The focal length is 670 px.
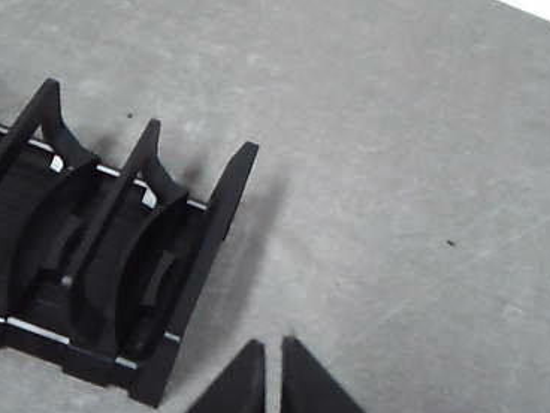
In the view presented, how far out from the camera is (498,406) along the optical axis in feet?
1.26

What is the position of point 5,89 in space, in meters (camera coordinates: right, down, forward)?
(-0.169, -0.074, 0.422)

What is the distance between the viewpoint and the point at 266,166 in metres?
0.44

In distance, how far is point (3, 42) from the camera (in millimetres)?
442

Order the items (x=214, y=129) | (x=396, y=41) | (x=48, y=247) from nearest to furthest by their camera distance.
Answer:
(x=48, y=247), (x=214, y=129), (x=396, y=41)

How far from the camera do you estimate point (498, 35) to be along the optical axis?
0.59 m

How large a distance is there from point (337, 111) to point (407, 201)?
0.279 ft

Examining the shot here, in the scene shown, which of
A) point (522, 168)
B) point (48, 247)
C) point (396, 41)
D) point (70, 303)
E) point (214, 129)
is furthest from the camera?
point (396, 41)

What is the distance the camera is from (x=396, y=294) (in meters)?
0.41

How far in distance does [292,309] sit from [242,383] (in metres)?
0.29

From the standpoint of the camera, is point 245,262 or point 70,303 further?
point 245,262

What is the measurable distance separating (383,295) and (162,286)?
0.14 meters

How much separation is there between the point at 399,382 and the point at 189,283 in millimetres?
151

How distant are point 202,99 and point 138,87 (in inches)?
1.72

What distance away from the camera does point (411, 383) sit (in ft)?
1.24

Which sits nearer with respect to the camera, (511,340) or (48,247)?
(48,247)

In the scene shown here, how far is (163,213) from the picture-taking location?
37.1 cm

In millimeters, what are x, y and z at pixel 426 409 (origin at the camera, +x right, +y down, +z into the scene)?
(83, 111, 373)

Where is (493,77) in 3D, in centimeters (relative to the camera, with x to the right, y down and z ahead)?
(18.0, -10.7, 55.7)

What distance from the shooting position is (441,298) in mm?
417

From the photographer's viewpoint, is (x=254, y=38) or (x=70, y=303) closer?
(x=70, y=303)

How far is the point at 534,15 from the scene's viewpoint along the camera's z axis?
0.62 meters

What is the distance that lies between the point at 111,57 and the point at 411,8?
0.884 ft
